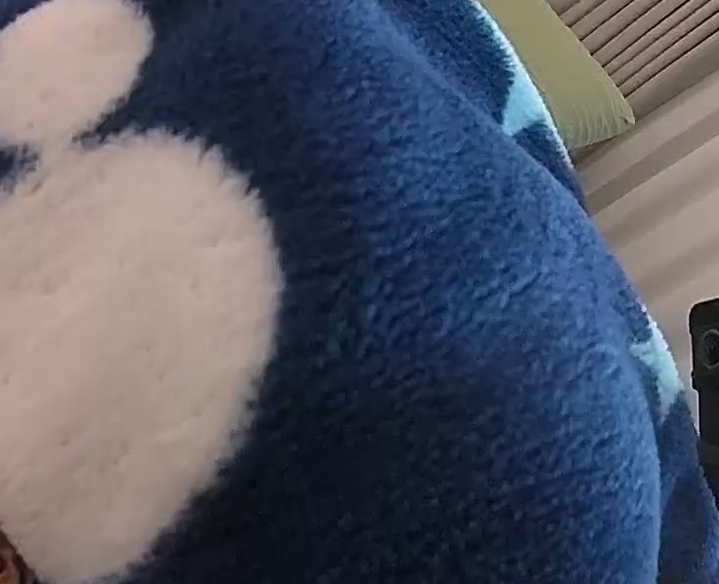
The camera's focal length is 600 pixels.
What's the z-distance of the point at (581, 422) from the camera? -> Roughly 6.8 cm from the viewpoint.
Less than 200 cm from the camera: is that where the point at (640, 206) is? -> yes
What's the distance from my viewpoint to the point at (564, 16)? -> That's 115.6 cm.
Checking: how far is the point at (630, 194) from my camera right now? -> 114.6 cm.
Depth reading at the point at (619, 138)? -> Its depth is about 113.8 cm.
